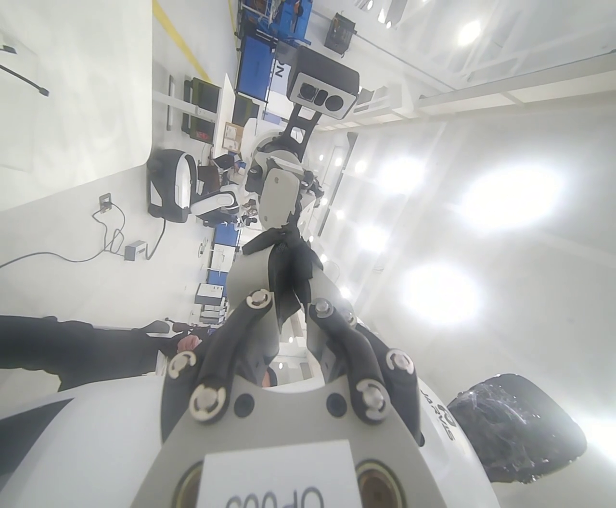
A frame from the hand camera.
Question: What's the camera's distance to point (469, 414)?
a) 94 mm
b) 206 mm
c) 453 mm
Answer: c)

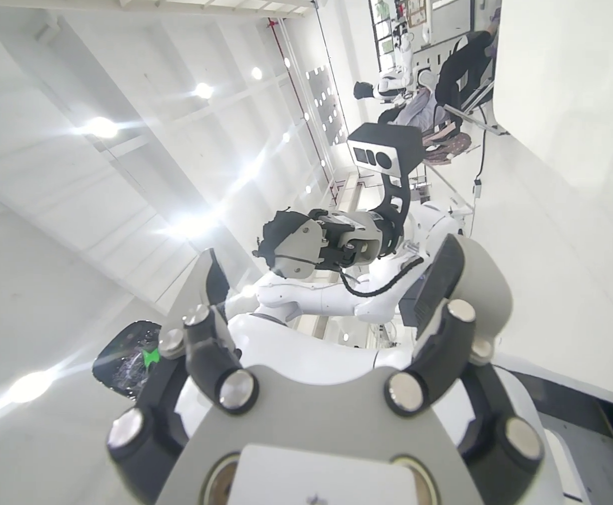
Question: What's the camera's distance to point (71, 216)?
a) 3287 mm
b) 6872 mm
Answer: a)

